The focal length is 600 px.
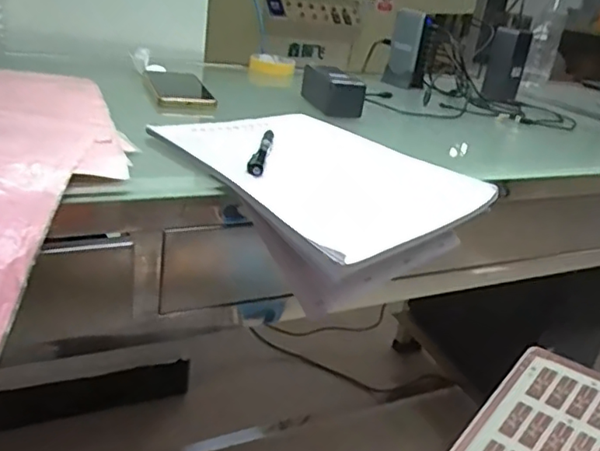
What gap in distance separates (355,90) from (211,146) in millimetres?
255

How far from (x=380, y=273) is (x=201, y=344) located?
2.896 feet

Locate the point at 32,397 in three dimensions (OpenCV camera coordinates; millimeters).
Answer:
(-520, 334, 1167)

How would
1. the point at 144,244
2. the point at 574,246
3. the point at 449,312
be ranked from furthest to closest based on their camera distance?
the point at 449,312, the point at 574,246, the point at 144,244

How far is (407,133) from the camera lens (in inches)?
44.98

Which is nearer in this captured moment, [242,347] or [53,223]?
[53,223]

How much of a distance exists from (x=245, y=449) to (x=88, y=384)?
367mm

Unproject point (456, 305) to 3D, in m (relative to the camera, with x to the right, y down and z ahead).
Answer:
(0.415, 0.211, 1.592)

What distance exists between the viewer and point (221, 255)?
0.561m

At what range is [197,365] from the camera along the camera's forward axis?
135.0 cm

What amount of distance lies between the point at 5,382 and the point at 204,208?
81.0cm

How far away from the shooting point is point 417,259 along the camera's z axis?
554mm

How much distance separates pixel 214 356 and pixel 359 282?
3.016 ft

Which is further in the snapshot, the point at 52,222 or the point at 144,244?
the point at 144,244

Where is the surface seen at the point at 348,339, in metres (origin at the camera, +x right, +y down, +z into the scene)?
(0.127, 0.299, 1.575)

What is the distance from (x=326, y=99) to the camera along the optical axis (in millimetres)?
807

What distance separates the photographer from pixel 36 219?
1.421ft

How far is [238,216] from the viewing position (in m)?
0.545

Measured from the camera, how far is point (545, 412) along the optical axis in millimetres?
334

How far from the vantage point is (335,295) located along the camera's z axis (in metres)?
0.498

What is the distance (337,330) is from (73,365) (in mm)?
659

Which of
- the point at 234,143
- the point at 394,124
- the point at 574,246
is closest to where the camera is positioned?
the point at 234,143

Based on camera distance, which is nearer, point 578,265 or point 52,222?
point 52,222
